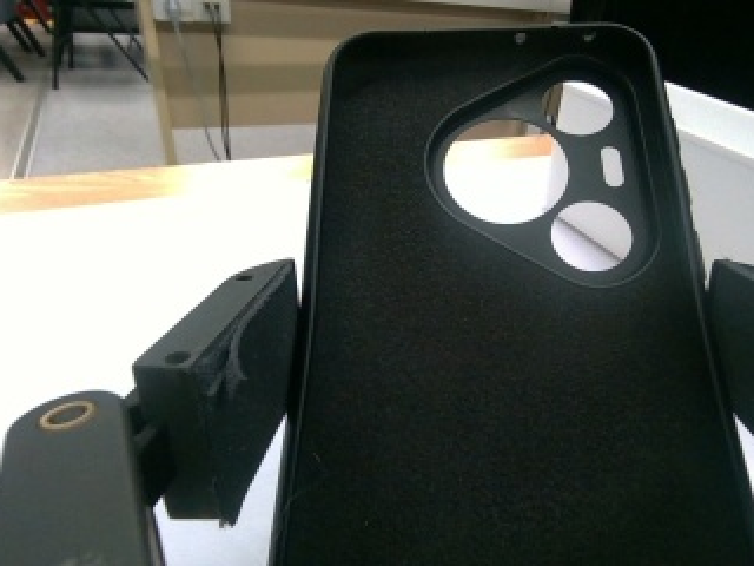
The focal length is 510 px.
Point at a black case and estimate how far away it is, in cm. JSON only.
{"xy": [512, 430], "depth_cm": 8.1}
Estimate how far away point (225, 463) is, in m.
0.065
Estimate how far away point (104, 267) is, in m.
0.265
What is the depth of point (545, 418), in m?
0.081
